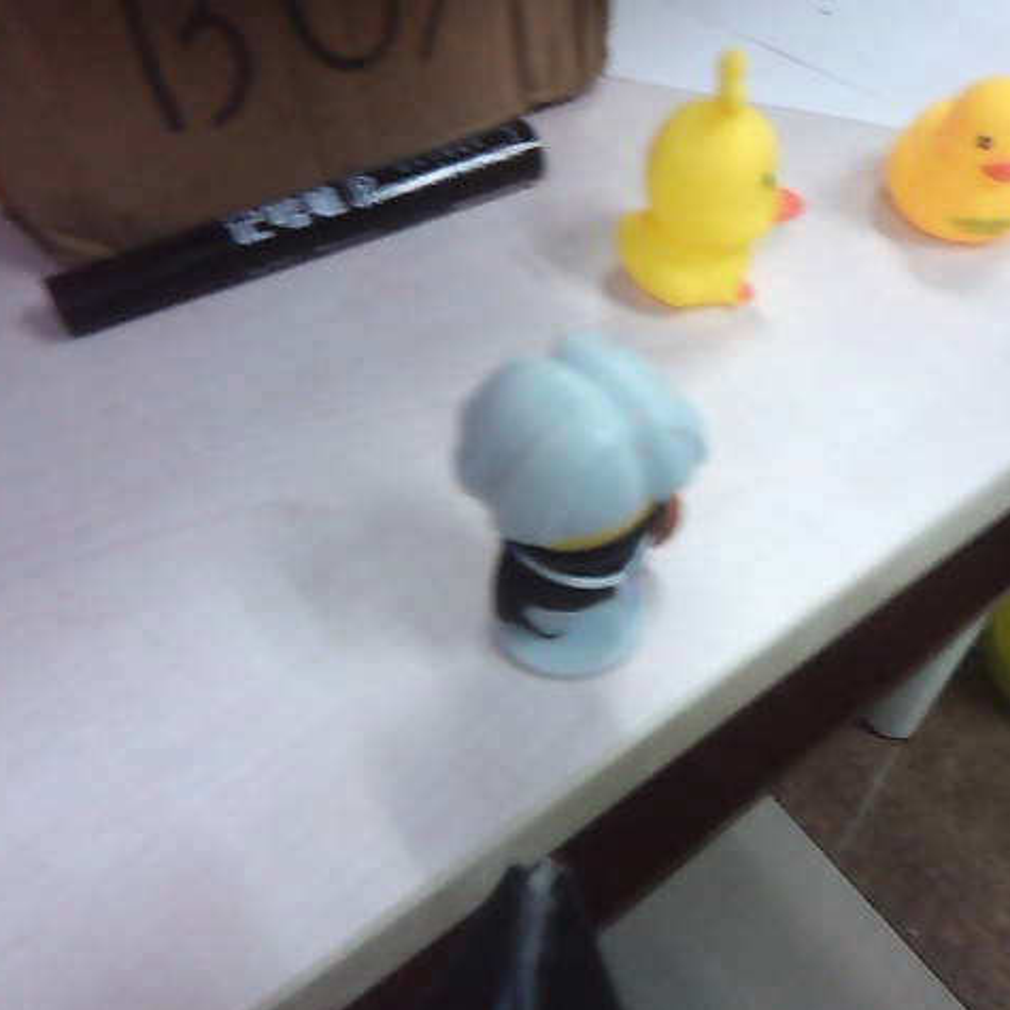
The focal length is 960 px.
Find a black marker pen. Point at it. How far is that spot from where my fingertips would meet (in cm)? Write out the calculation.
Where the fingertips would meet: at (542, 899), depth ≈ 9.5 cm
Black marker pen: at (328, 217), depth ≈ 26.1 cm
Forward = object depth - fingertip depth = 26.1 - 9.5 = 16.6 cm
Right of the fingertips ≈ -7.4 cm
Down from the fingertips ≈ -11.7 cm
Total distance = √(forward² + right² + down²) = √(16.6² + (-7.4)² + (-11.7)²) = 21.6 cm
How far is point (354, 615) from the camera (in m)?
0.20
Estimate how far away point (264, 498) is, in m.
0.21
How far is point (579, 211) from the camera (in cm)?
29.1
